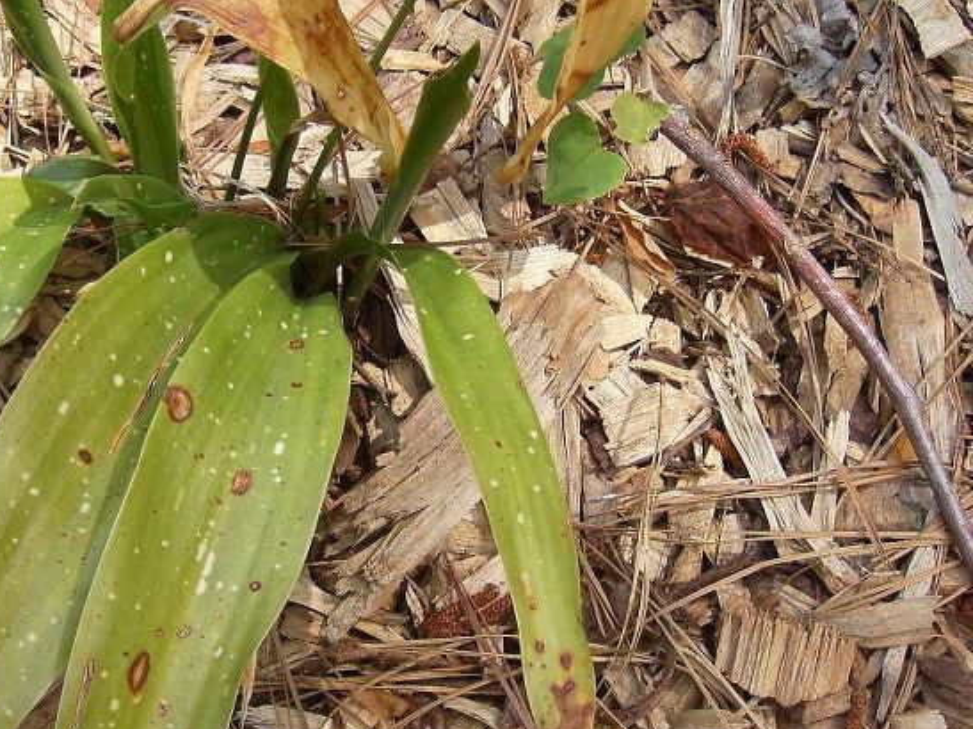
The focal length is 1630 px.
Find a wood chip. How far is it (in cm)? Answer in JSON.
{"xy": [783, 655], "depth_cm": 67.8}
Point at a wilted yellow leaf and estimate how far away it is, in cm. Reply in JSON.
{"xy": [278, 29], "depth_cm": 54.7}
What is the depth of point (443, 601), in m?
0.69
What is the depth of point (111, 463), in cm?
60.7
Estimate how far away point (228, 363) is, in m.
0.61
